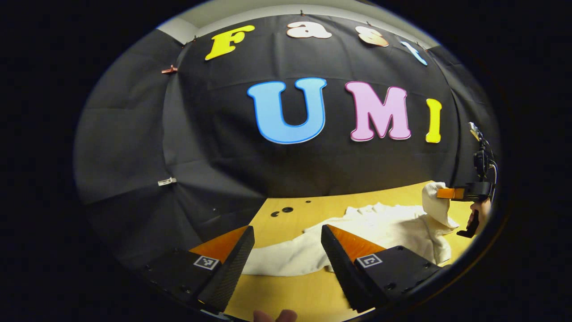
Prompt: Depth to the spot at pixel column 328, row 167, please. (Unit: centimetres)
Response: about 62 centimetres

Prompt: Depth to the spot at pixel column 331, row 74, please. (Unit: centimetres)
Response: about 48 centimetres

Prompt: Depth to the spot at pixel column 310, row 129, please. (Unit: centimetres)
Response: about 56 centimetres

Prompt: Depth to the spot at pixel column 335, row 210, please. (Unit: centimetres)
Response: about 54 centimetres

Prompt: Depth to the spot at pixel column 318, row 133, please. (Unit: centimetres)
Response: about 57 centimetres

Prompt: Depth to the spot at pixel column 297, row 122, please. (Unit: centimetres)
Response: about 56 centimetres

